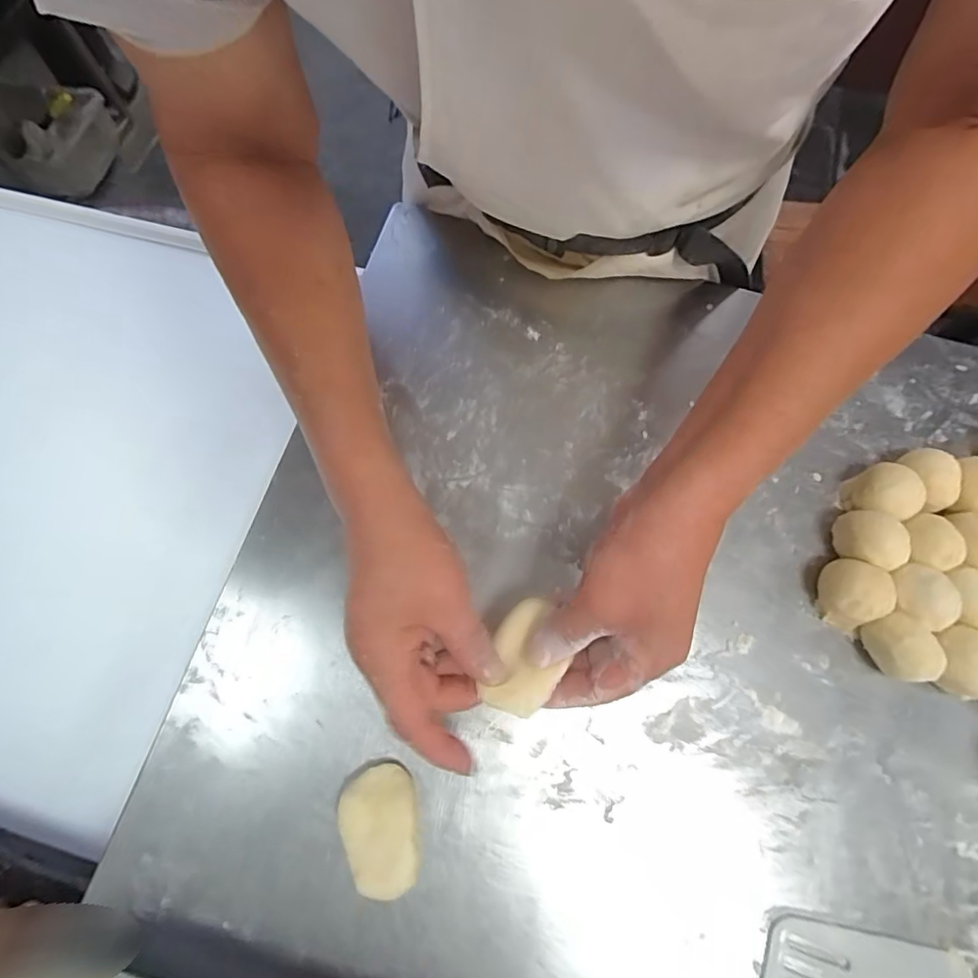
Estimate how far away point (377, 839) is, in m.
0.292
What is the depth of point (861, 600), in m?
0.324
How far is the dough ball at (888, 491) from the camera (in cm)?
36.6
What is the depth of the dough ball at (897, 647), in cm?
33.4
